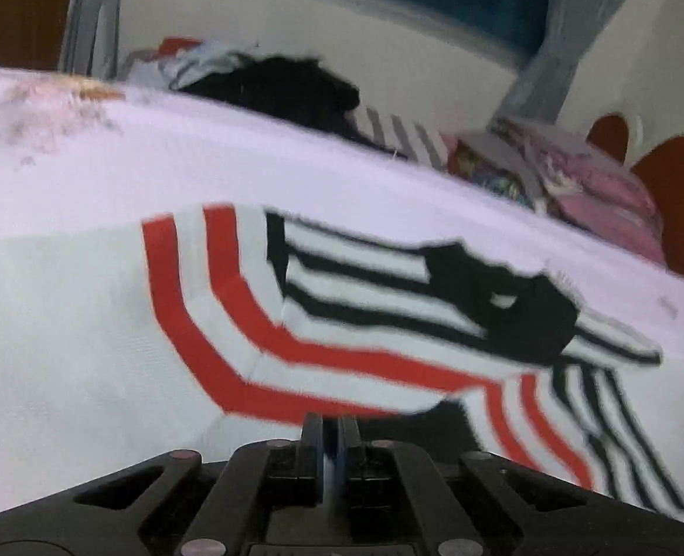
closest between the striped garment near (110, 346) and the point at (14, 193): The striped garment near (110, 346)
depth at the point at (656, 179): 50.9 in
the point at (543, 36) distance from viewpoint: 62.8 in
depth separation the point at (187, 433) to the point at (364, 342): 3.2 in
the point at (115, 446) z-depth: 5.7 in
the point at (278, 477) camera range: 3.6 in
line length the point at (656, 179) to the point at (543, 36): 32.2 in
